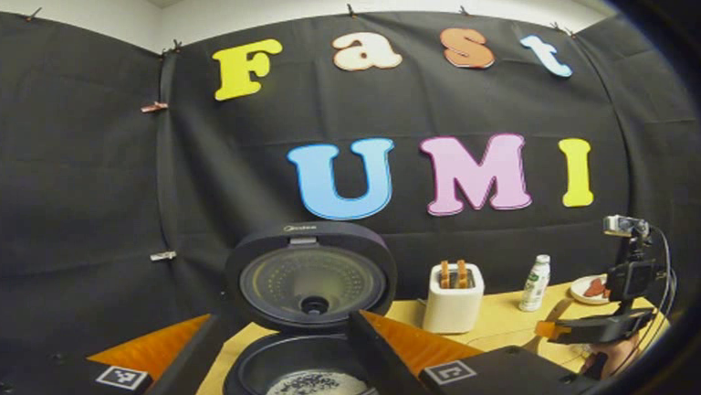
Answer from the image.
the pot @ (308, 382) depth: 40.1 cm
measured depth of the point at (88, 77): 63.3 cm
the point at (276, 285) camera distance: 40.9 cm
